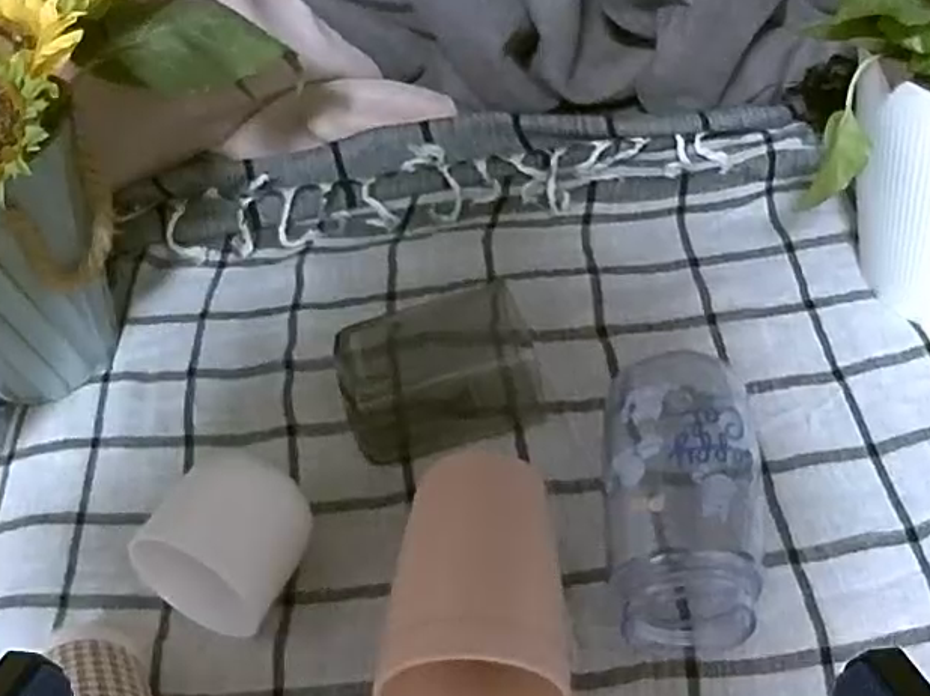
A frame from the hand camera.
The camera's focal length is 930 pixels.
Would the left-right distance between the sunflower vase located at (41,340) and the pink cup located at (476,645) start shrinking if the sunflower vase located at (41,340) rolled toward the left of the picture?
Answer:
no
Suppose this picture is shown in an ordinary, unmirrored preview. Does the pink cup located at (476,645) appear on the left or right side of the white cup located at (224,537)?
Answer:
right
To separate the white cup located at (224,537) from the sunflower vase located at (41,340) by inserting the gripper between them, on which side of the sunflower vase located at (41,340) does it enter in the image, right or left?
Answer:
right
